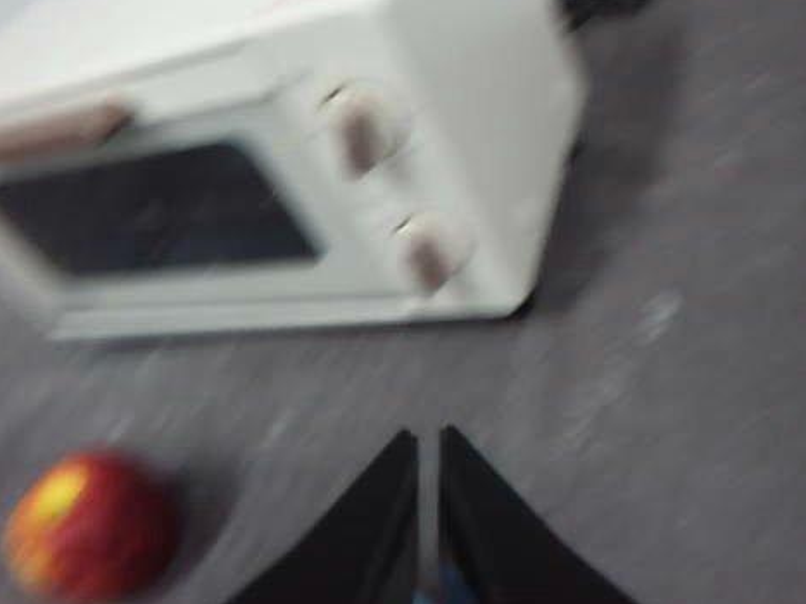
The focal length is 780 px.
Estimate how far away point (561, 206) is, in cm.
49.0
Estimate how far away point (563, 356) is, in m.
0.396
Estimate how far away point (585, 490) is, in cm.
33.5
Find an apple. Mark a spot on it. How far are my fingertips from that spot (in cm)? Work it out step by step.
Where the fingertips would meet: at (430, 452), depth ≈ 12.3 cm
Apple: at (94, 530), depth ≈ 35.8 cm
Forward = object depth - fingertip depth = 35.8 - 12.3 = 23.5 cm
Right of the fingertips ≈ -15.2 cm
Down from the fingertips ≈ 9.2 cm
Total distance = √(forward² + right² + down²) = √(23.5² + (-15.2)² + 9.2²) = 29.5 cm
